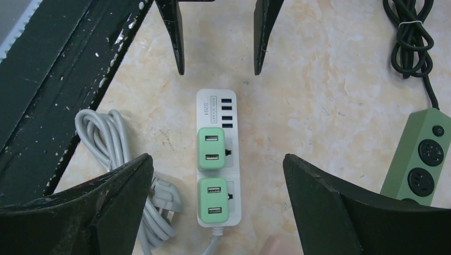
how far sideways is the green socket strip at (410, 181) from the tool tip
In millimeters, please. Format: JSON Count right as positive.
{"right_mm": 240}
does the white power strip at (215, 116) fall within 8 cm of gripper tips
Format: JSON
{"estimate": false}
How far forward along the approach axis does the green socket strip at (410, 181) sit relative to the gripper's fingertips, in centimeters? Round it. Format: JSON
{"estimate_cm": 5}
